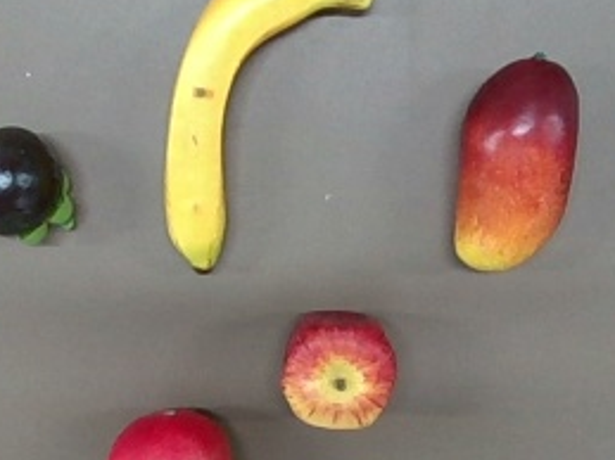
The span of the small red apple at (340, 356) from edge to edge is 0.063 metres.
